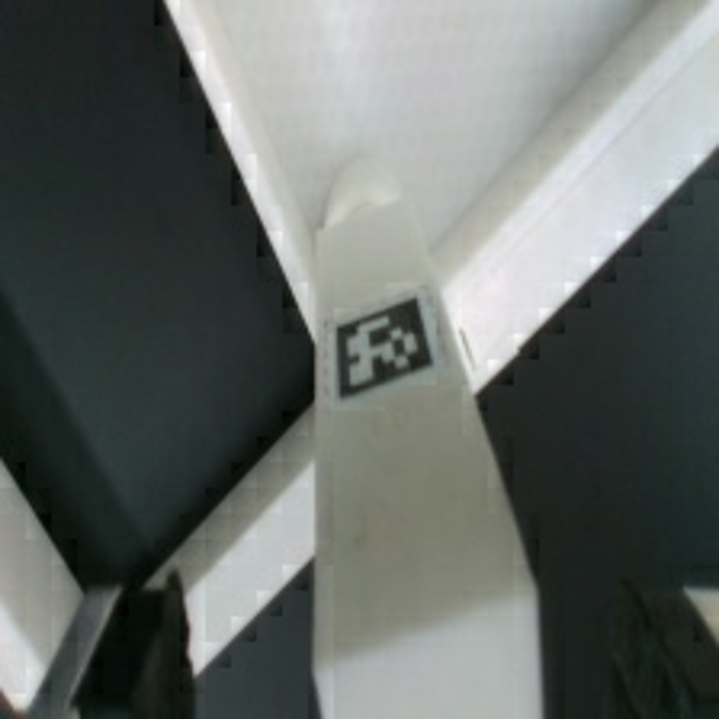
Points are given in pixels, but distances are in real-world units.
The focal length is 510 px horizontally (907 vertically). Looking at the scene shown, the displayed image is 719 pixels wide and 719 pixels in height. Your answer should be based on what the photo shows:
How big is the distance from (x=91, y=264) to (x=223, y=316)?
5.3 centimetres

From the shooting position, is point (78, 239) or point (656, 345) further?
point (656, 345)

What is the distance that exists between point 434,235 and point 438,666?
5.70 inches

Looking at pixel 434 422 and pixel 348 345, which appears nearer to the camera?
pixel 434 422

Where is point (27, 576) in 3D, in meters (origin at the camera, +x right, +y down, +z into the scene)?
(-0.145, 0.054, 0.218)

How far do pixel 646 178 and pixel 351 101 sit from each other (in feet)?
0.346

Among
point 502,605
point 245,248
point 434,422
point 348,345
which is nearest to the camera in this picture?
point 502,605

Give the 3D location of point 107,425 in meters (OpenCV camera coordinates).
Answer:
(-0.112, 0.018, 0.222)

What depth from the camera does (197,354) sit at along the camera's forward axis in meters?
0.216

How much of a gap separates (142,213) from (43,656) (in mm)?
113

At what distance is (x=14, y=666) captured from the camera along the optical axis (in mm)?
210

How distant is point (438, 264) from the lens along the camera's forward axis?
0.636ft

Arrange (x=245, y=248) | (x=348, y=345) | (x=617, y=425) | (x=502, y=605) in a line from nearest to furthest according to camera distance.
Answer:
(x=502, y=605) < (x=348, y=345) < (x=245, y=248) < (x=617, y=425)

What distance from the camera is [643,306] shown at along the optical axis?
0.720 ft

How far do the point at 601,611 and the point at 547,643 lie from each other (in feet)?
0.093

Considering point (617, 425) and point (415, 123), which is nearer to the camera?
point (415, 123)

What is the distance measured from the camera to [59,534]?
0.766 feet

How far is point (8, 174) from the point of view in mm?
196

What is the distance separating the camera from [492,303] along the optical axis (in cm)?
18.3

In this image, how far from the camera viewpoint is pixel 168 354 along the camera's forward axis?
0.216 meters

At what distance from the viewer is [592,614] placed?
256 millimetres

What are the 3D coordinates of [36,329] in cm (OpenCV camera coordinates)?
(-13.6, -0.6, 21.1)

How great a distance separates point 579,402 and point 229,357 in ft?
0.510
